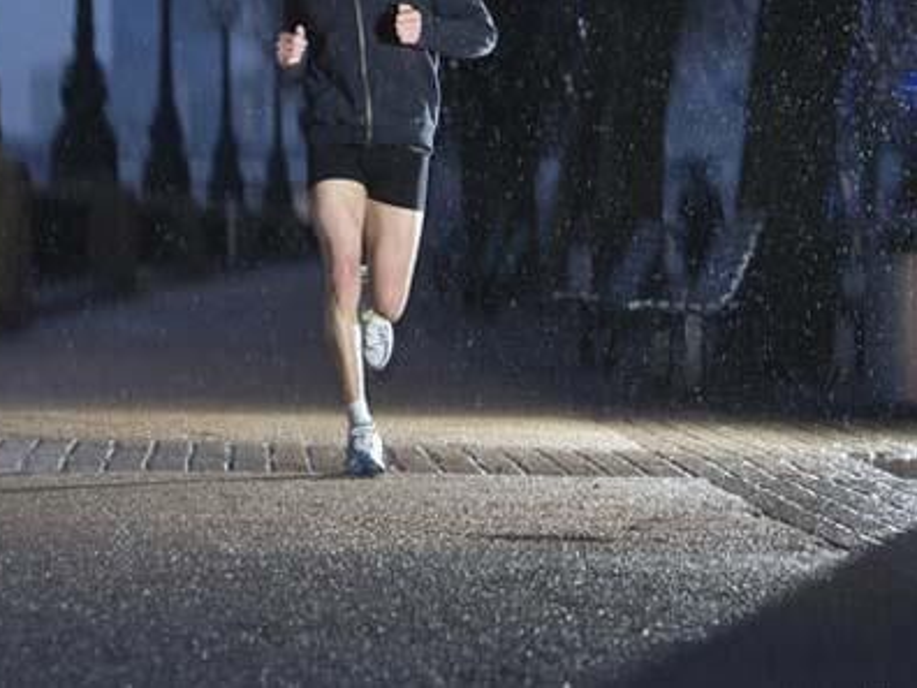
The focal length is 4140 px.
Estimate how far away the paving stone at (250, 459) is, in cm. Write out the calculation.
Endpoints: (232, 457), (269, 457)
Actual size ≈ 13.4 cm
Apparent size = 269 − 232 = 37 px
Depth = focal length × actual size ÷ apparent size = 4140 × 13.4 ÷ 37 = 1499.4 cm
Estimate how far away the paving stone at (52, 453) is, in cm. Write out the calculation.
Endpoints: (19, 470), (77, 439)
Actual size ≈ 23.9 cm
Apparent size = √((77 − 19)² + (470 − 439)²) = 66 px
Depth = focal length × actual size ÷ apparent size = 4140 × 23.9 ÷ 66 = 1499.2 cm
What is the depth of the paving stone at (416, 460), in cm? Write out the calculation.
Endpoints: (389, 463), (439, 468)
Actual size ≈ 18.5 cm
Apparent size = √((439 − 389)² + (468 − 463)²) = 50 px
Depth = focal length × actual size ÷ apparent size = 4140 × 18.5 ÷ 50 = 1531.8 cm
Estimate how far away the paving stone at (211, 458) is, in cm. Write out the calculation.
Endpoints: (192, 458), (228, 458)
Actual size ≈ 12.9 cm
Apparent size = 228 − 192 = 36 px
Depth = focal length × actual size ÷ apparent size = 4140 × 12.9 ÷ 36 = 1483.5 cm
